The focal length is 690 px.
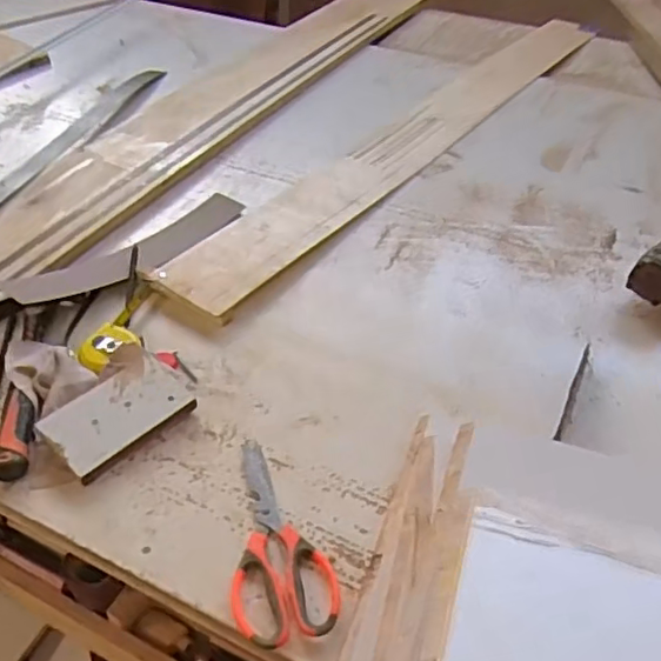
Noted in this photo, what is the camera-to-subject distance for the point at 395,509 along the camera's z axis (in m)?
0.627

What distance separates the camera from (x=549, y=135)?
1149 millimetres

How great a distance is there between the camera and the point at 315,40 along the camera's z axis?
144.3 centimetres

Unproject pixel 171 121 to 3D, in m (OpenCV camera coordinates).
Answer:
(-0.267, -0.350, 1.157)

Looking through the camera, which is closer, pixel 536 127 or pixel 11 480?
pixel 11 480

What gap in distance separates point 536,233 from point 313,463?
0.484 meters

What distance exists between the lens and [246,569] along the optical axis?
0.589 metres

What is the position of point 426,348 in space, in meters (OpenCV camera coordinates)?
(0.110, 0.021, 0.792)

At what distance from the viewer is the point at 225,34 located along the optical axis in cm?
150.9

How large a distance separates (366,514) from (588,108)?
0.923m

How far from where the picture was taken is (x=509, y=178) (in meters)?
1.058

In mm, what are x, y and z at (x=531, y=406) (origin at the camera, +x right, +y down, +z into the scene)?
(207, 78, 714)

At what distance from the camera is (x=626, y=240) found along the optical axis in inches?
37.05

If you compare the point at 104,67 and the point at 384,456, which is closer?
the point at 384,456

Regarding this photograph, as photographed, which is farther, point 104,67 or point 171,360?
point 104,67

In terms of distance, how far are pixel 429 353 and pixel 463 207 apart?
0.989 feet

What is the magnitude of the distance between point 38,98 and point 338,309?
0.805 meters

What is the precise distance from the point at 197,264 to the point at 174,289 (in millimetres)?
62

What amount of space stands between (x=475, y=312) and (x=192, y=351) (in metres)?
0.338

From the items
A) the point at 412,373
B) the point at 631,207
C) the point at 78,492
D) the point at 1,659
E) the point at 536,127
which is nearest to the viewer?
the point at 78,492

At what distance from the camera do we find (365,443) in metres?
0.693

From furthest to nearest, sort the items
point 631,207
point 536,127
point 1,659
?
point 1,659 → point 536,127 → point 631,207

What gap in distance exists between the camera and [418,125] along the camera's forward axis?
119.0 cm
